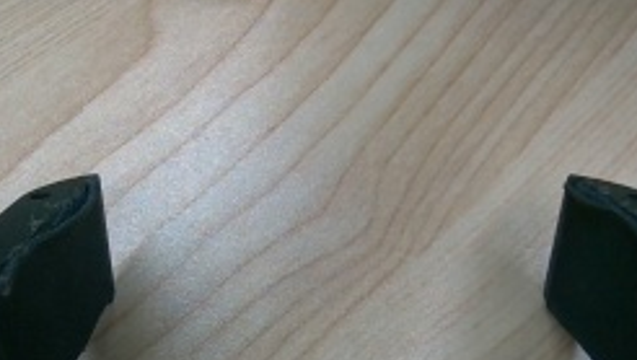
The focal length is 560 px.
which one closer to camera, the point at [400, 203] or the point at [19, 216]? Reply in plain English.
Of the point at [400, 203] and the point at [19, 216], the lower depth value goes to the point at [19, 216].
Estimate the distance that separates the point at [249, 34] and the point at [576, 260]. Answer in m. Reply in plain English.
distance from the point at [249, 34] to the point at [576, 260] is roughly 0.087 meters
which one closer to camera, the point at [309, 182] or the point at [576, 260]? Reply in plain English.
Looking at the point at [309, 182] and the point at [576, 260], the camera sits closer to the point at [576, 260].
